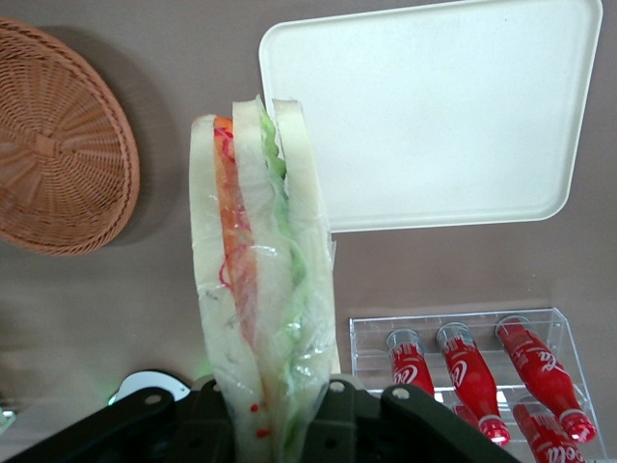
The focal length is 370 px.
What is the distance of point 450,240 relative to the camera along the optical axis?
0.531 m

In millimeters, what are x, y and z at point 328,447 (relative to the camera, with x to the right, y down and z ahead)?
(4, 48, 85)

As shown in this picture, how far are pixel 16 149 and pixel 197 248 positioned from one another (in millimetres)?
561

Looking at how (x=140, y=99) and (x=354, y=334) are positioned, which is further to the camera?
(x=354, y=334)

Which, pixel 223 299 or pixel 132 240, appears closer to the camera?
pixel 223 299

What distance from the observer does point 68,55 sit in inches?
16.37

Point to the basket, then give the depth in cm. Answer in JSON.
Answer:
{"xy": [57, 155], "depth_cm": 50.8}

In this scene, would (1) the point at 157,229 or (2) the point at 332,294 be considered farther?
(1) the point at 157,229

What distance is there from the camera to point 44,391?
72.7 cm

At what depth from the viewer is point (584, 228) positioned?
50.7 centimetres

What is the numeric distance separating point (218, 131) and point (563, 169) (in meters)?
0.503

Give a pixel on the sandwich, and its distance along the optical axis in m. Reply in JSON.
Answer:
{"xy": [258, 288], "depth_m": 0.104}

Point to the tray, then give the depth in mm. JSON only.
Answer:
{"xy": [434, 116], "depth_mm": 464}

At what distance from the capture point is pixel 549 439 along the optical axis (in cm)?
44.8

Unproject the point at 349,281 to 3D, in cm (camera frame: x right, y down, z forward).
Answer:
(5.8, 6.8, 57.0)

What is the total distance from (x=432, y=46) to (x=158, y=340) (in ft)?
2.012

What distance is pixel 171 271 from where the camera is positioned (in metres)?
0.590

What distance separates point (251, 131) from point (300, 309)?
60mm

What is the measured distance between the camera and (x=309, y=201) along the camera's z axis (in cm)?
11.5

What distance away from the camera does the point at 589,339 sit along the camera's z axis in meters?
0.576
